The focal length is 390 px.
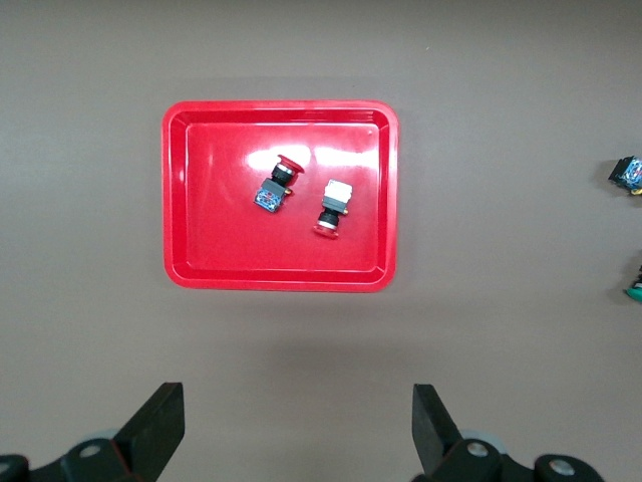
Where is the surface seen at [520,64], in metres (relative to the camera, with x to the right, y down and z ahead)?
(0.274, -0.252, 0.538)

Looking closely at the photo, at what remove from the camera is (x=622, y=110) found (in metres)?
0.537

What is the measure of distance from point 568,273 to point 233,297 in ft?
1.613

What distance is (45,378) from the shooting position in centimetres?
61.1

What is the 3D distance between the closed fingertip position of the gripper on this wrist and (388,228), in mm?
399

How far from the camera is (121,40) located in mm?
564

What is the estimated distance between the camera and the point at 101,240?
58.9 centimetres

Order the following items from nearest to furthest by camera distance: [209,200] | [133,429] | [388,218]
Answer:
[133,429] → [388,218] → [209,200]

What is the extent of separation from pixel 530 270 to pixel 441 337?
6.30 inches

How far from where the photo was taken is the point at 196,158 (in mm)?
572

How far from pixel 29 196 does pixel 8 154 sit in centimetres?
7.0

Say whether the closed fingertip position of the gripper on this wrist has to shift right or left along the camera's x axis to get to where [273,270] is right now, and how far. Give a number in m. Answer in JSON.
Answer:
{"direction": "left", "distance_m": 0.065}

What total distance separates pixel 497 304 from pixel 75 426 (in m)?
0.682

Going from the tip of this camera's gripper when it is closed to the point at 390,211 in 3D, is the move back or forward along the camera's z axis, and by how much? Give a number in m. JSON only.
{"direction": "forward", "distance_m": 0.375}

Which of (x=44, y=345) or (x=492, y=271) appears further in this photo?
(x=44, y=345)

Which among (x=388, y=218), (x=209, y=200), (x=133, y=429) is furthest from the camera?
(x=209, y=200)

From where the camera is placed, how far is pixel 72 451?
0.104 m

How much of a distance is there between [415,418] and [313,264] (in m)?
0.434

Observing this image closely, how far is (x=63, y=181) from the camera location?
585mm

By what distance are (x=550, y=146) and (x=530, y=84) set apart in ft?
0.296

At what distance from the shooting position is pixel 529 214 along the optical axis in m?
0.554

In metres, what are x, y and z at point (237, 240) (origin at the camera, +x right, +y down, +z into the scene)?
(-0.129, -0.007, 0.579)

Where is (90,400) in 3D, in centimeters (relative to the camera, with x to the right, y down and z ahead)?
(-37.0, 24.5, 61.0)

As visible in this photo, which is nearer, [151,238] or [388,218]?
[388,218]

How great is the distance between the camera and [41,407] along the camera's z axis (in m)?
0.616

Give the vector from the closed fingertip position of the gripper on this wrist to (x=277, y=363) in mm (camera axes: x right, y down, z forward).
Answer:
(-61, 116, 425)

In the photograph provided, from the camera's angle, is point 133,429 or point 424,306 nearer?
point 133,429
